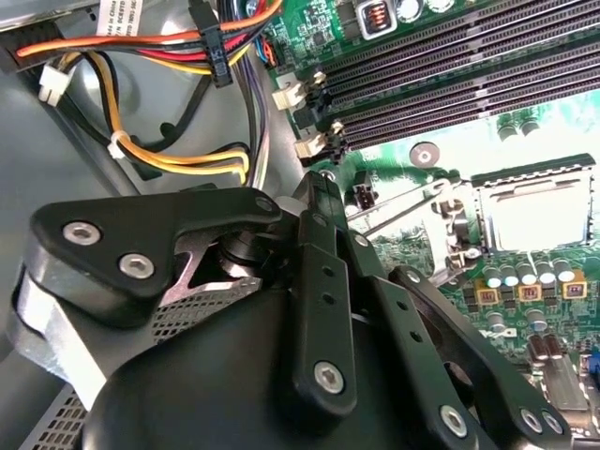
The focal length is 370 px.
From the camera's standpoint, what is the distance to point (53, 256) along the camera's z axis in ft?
0.21

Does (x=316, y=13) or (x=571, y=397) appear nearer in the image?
(x=316, y=13)

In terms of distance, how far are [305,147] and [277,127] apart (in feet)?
0.11

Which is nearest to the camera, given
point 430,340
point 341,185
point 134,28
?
point 430,340

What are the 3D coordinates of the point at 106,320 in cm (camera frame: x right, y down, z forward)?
(-3.6, 1.8, 6.9)

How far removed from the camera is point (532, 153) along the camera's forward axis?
14.1 centimetres

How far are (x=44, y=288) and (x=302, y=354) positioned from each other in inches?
1.91

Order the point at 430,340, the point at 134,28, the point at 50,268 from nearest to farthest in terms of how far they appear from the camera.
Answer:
the point at 50,268, the point at 430,340, the point at 134,28

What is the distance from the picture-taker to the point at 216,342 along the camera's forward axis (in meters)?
0.07

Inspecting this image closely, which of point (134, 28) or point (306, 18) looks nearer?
point (134, 28)

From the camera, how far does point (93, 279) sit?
0.212 ft

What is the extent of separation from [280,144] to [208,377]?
12.9cm

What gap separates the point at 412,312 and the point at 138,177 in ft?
0.56

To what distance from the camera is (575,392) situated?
0.19 metres

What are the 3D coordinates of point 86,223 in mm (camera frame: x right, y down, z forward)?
(-42, 0, 73)

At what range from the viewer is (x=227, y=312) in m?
0.08

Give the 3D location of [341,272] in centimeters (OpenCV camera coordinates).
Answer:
(1.1, 1.3, 9.5)

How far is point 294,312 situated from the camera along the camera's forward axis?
0.08 meters

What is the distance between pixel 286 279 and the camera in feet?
0.32

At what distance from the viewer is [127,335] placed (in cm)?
7.0

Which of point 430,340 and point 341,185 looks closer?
point 430,340

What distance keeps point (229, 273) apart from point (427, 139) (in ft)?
0.31

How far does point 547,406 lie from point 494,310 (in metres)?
0.12
